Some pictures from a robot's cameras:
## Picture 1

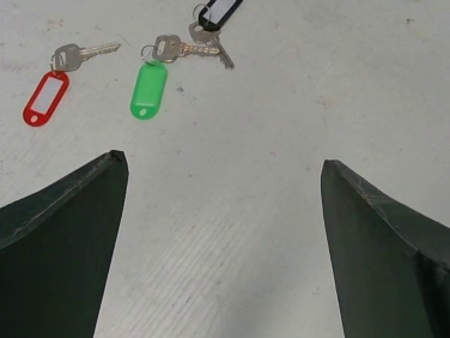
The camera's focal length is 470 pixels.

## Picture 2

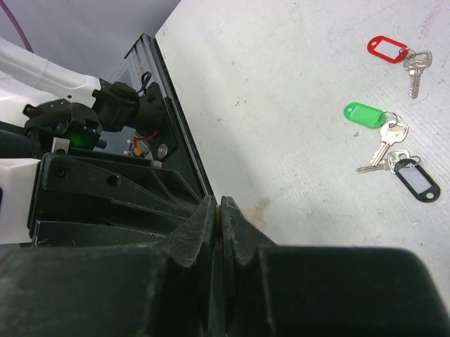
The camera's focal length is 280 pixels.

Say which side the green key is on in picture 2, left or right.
right
